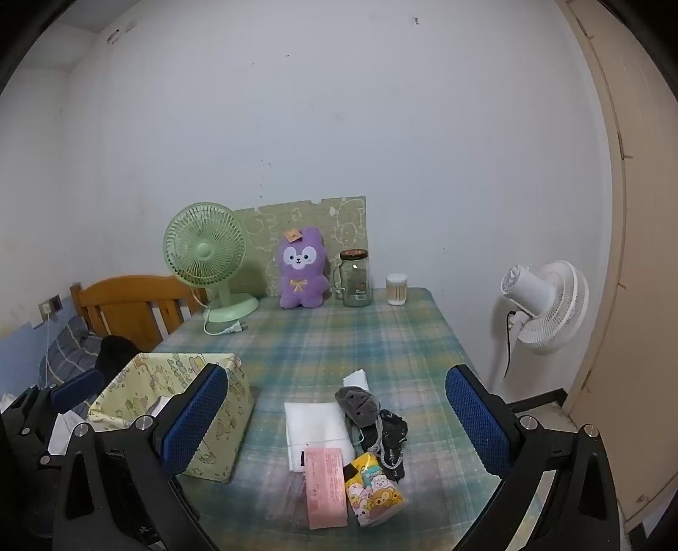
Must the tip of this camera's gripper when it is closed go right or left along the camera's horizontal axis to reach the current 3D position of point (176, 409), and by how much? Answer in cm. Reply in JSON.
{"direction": "left", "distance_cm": 5.8}

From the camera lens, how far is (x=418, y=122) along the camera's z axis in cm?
60.9

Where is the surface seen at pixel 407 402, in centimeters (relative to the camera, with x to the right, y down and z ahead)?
(10.5, 16.4, 35.3)

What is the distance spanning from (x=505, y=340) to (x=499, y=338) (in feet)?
0.109

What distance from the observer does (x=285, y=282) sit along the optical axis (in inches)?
27.65

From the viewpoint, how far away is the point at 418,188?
0.681 m

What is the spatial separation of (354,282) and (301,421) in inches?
17.47

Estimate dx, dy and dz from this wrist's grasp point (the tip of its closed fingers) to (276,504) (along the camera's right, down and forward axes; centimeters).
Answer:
(-6.8, 19.9, 8.2)

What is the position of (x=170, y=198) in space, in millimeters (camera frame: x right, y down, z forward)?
(-567, -318, 720)

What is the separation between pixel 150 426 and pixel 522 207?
0.954m

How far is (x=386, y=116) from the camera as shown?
2.005ft

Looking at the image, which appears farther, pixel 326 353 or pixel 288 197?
pixel 288 197

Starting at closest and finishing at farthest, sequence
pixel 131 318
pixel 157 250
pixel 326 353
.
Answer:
1. pixel 326 353
2. pixel 157 250
3. pixel 131 318

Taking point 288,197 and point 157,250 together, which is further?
point 157,250

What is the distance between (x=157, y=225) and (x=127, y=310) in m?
0.433

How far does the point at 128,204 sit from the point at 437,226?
111.0 cm

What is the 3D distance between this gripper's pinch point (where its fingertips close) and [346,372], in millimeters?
328

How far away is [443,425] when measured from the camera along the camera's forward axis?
0.977ft

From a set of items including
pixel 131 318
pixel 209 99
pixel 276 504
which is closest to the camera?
pixel 276 504

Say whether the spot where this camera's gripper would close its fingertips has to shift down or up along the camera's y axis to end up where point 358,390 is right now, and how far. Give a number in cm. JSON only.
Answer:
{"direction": "down", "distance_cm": 8.5}

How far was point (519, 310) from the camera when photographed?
0.625 meters

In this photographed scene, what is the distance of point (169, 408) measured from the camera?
0.240ft

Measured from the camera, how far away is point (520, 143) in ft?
1.925

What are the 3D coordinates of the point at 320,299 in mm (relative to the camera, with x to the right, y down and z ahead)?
(-45, 23, 715)

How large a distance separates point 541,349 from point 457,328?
32.1 centimetres

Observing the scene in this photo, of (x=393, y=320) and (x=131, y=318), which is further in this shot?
(x=131, y=318)

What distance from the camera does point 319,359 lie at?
48.3 cm
